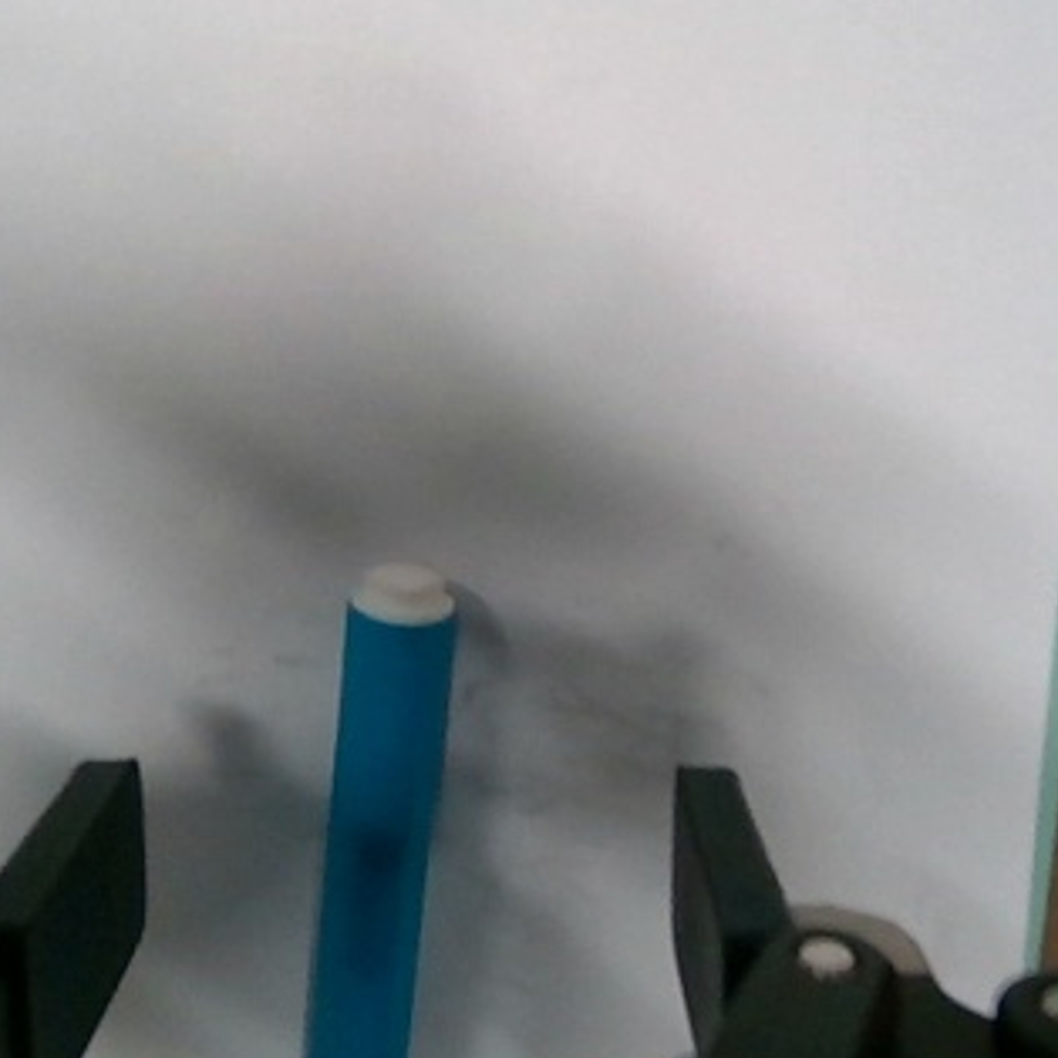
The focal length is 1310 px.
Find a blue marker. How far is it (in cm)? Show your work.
Location: (379, 860)
Opposite edges: (324, 868), (424, 878)
Span in the image = √((424 - 324)² + (878 - 868)²) = 100 px
Physical span ≈ 1.5 cm
Depth = focal length × physical span / span in the image = 1310 × 1.5 / 100 = 19.6 cm
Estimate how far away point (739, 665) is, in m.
0.20
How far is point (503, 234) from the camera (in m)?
0.19
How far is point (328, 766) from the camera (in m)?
0.20
